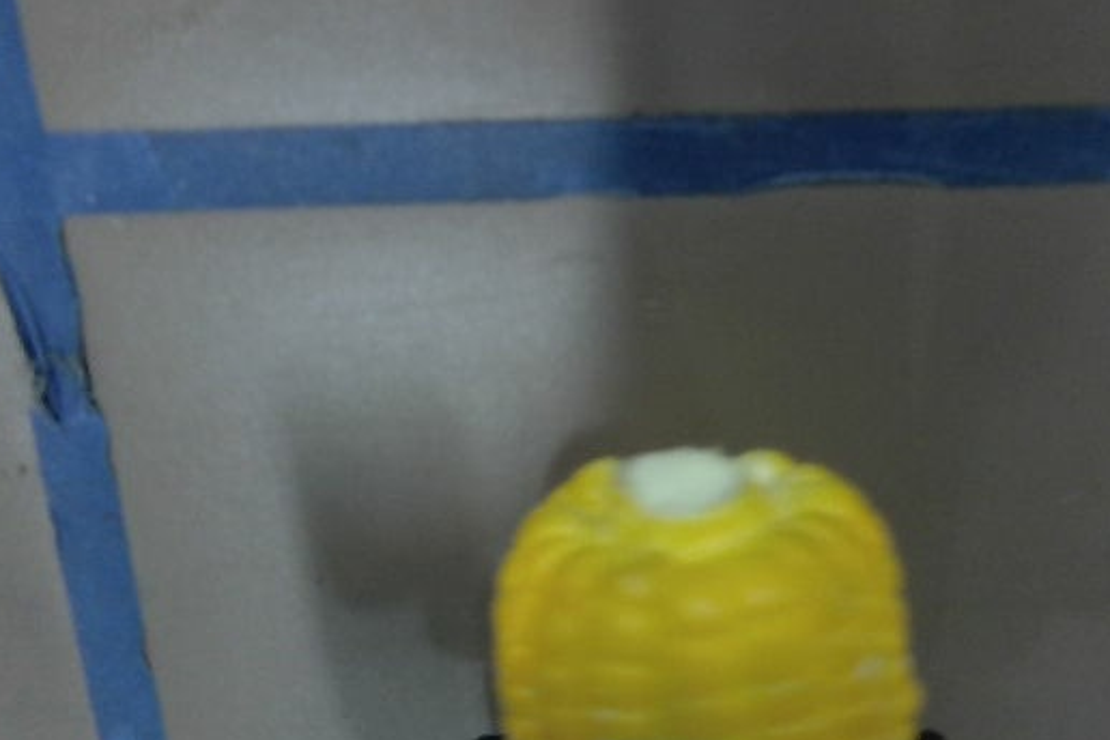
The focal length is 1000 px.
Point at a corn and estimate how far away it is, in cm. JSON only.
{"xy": [708, 689], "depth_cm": 11.4}
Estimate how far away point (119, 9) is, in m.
0.122
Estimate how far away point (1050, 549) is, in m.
0.155
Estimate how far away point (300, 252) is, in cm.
13.3
